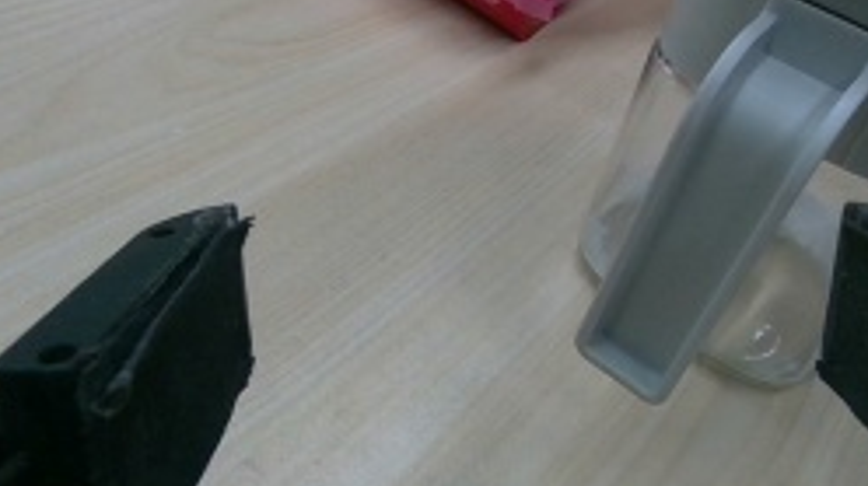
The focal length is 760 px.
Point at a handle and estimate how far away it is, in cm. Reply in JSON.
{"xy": [796, 75], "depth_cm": 13.1}
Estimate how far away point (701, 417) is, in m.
0.18
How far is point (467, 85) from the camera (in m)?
0.26
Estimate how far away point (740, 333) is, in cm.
19.8
